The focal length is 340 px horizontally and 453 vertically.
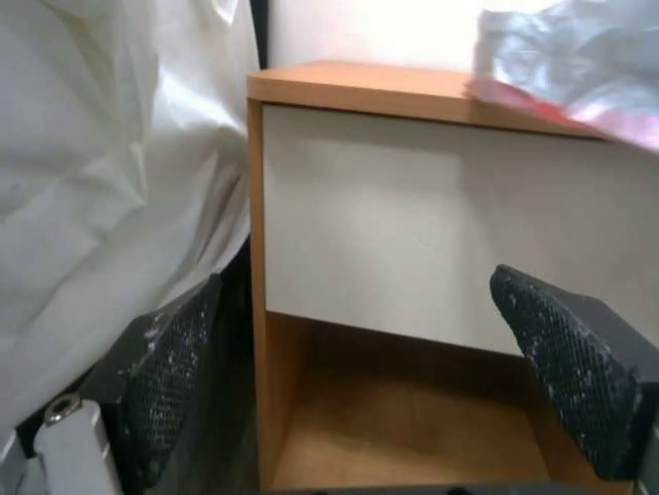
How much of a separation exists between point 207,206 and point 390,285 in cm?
19.4

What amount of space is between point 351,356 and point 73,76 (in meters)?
0.542

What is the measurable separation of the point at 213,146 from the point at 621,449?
34.6cm

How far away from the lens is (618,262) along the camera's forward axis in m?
0.271

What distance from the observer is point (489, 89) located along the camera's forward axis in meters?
0.232

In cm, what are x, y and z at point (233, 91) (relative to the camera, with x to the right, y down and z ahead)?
(-11.3, -14.1, 39.0)

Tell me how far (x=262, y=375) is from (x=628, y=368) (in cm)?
33.6

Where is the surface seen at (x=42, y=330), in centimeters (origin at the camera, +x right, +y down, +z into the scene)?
(-14.3, 2.9, 16.3)

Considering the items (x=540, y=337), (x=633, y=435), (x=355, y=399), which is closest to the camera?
(x=633, y=435)

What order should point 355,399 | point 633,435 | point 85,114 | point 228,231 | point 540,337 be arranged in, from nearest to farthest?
point 633,435 → point 540,337 → point 85,114 → point 228,231 → point 355,399

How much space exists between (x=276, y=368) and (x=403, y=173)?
0.235m

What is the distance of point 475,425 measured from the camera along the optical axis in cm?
52.1

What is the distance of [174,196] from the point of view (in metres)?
0.284

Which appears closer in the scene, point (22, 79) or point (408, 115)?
point (22, 79)

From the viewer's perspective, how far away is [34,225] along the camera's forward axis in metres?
0.126

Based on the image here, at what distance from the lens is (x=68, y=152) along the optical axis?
0.420 feet

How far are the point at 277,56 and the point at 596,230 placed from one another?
48.1 cm

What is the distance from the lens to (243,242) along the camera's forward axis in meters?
0.399

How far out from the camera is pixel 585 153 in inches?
9.86

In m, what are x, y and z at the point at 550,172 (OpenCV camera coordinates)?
(0.172, -0.046, 0.258)

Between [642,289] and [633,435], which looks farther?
[642,289]

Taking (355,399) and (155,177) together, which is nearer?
(155,177)

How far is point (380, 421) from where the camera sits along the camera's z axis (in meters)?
0.516
